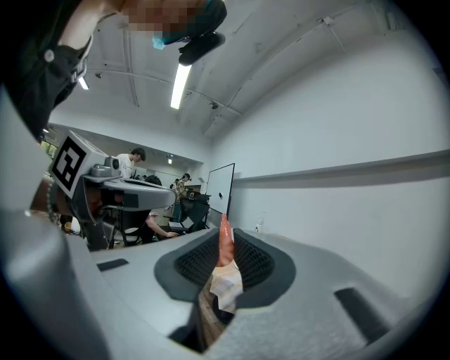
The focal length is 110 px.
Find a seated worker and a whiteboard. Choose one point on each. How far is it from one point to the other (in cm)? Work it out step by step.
Seated worker: at (152, 228), depth ≈ 101.9 cm
Whiteboard: at (221, 178), depth ≈ 210.6 cm
Offset across the image ≈ 95.3 cm
Depth offset = 210.6 - 101.9 = 108.7 cm
Straight-line distance = √(offset across the image² + depth offset²) = √(95.3² + 108.7²) = 144.6 cm
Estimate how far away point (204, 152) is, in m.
3.575
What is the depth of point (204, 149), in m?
3.602
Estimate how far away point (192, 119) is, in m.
3.055
